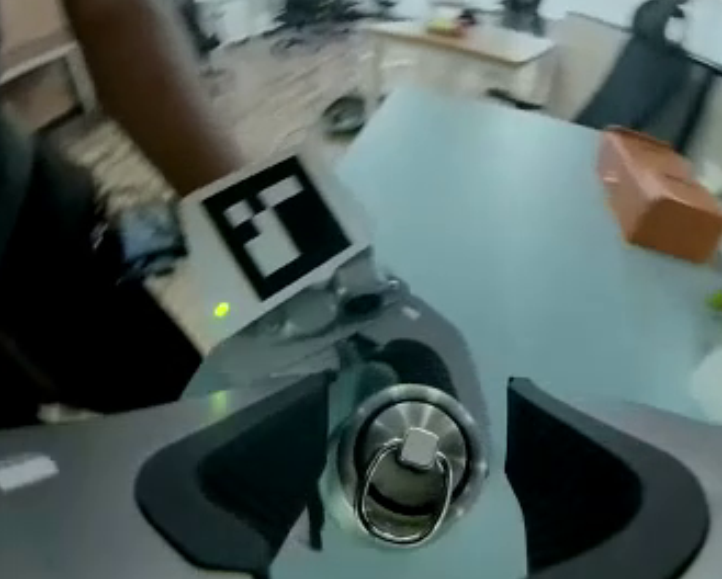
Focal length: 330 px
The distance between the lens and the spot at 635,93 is 24 inches.
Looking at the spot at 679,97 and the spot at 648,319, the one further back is the spot at 679,97.
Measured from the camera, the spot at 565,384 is 10 inches away.
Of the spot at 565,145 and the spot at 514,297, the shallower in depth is the spot at 514,297.
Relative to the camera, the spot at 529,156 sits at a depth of 20 inches.
